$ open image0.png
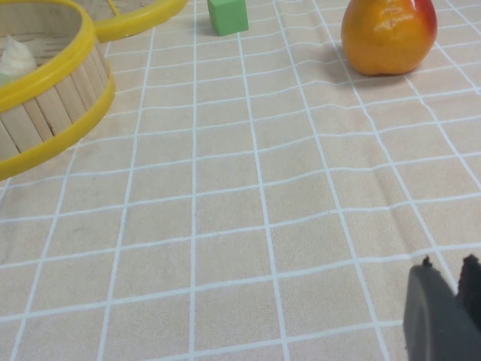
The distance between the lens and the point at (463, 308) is 3.8 inches.
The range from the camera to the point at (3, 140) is 13.7 inches.
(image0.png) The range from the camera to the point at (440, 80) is 15.0 inches.
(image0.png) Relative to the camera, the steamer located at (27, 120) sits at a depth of 13.8 inches.
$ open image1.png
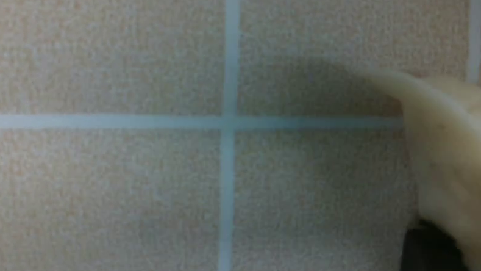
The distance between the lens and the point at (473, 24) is 4.4 inches.
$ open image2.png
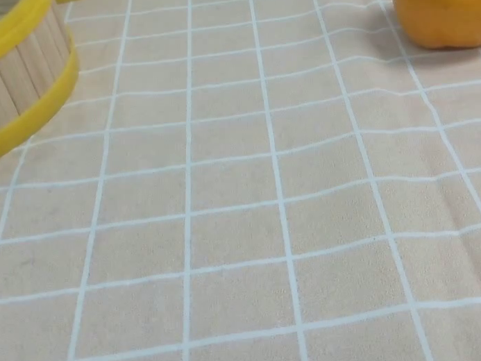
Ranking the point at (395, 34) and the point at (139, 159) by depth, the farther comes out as the point at (395, 34).
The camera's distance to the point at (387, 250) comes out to 11.1 inches.
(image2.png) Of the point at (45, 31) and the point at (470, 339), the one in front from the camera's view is the point at (470, 339).
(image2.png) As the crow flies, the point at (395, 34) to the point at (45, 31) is 8.8 inches.
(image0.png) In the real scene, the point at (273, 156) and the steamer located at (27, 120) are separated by 7.3 inches, point to point.
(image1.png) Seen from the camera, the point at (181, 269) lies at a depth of 4.6 inches.
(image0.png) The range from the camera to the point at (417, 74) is 15.5 inches.
